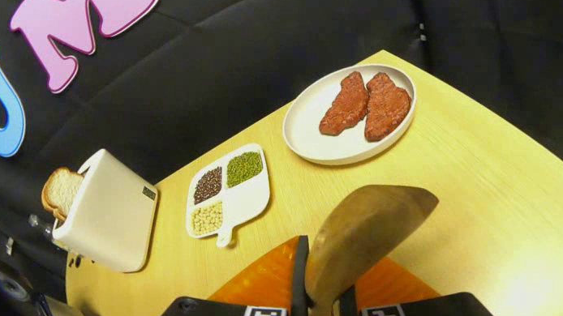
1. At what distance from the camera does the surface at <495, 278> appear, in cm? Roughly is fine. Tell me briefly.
Close to 14 cm.
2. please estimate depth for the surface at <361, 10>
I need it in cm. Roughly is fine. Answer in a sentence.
The depth is 52 cm.
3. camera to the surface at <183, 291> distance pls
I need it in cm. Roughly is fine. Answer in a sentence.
It's 30 cm away.
